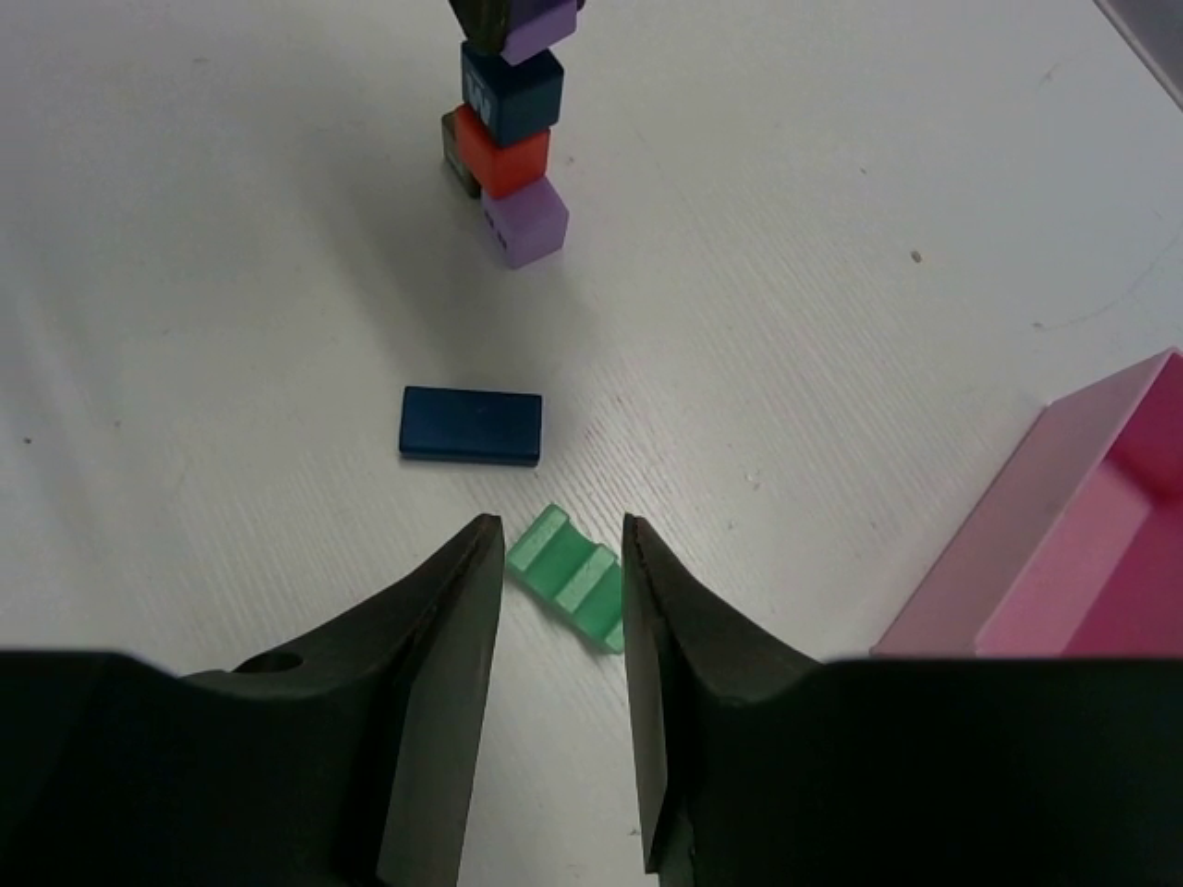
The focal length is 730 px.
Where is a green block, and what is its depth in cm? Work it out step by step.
Pixel: (557, 562)
Endpoints: (558, 609), (608, 549)
Apparent size = sqrt((608 - 558)**2 + (609 - 549)**2) = 78 px
Real size ~ 3.1 cm
Distance from the camera = focal length * real size / apparent size = 730 * 3.1 / 78 = 29.0 cm
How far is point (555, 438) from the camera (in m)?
0.328
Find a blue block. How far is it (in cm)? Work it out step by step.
Pixel: (450, 425)
Endpoints: (402, 422), (540, 431)
Apparent size = sqrt((540 - 402)**2 + (431 - 422)**2) = 138 px
Real size ~ 5.9 cm
Distance from the camera = focal length * real size / apparent size = 730 * 5.9 / 138 = 31.2 cm
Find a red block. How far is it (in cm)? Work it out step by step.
Pixel: (511, 167)
Endpoints: (459, 146), (544, 171)
Apparent size = sqrt((544 - 459)**2 + (171 - 146)**2) = 89 px
Real size ~ 3.8 cm
Distance from the camera = focal length * real size / apparent size = 730 * 3.8 / 89 = 31.2 cm
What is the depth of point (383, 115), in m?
0.360
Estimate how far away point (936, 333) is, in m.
0.369
